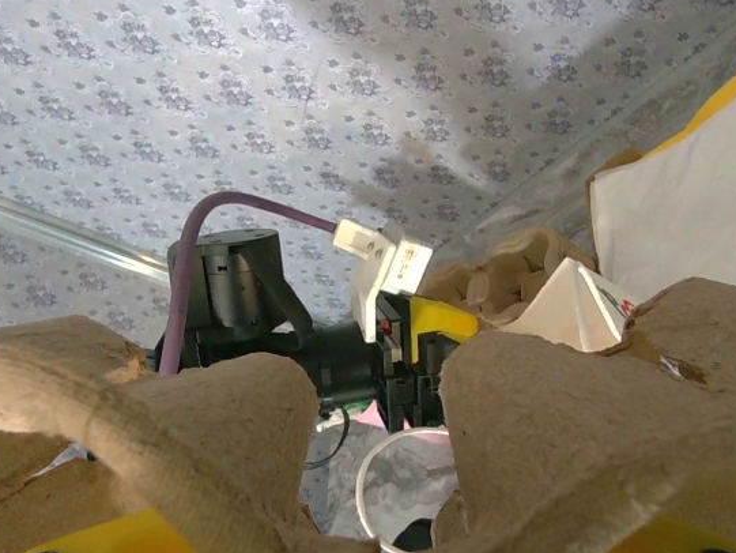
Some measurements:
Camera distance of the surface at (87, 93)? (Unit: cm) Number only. 73.5
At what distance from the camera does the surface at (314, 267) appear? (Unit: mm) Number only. 1041
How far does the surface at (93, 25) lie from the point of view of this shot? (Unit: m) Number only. 0.658
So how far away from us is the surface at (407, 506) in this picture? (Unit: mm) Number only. 773
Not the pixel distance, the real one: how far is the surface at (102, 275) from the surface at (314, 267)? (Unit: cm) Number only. 38.6
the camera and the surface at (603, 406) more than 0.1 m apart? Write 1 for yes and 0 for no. 0
